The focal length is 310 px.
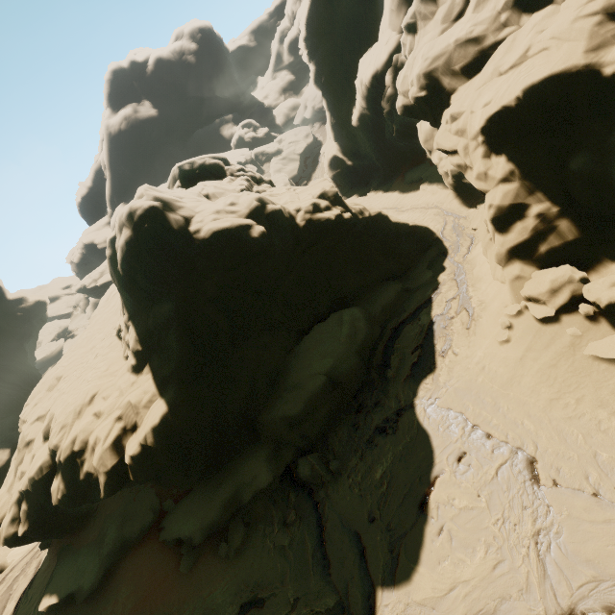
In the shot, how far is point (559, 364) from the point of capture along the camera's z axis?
9.23 metres

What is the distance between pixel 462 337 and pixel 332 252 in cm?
788

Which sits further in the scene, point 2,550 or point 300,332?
point 2,550

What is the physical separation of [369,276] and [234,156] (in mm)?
49343

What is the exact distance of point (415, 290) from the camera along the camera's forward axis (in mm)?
16828

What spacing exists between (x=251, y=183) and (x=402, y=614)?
742 inches

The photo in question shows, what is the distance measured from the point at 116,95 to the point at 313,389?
96.8m

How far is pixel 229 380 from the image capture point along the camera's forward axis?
13.1m

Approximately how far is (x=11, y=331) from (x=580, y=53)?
51.2m

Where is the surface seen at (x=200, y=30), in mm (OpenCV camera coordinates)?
(-26895, -69589, 77188)

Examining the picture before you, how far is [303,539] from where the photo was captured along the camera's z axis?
10.2 meters

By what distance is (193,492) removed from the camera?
1295 centimetres

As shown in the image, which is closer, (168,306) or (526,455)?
(526,455)

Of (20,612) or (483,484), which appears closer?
(483,484)

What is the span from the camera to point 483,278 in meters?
13.6

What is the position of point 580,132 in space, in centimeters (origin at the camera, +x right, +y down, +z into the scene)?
(893, -573, 1004)

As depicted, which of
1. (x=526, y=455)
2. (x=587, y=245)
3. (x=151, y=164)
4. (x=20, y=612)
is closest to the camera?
(x=526, y=455)

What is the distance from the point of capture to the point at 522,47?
35.5 ft

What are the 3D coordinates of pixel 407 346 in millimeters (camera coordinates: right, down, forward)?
(4562, 1768, 13969)

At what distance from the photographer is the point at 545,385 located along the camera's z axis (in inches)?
364

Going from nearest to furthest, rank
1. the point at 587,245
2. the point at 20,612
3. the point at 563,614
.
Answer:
the point at 563,614
the point at 587,245
the point at 20,612

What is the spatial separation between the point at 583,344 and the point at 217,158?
19860 mm

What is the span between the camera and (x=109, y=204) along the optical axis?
77.3 metres
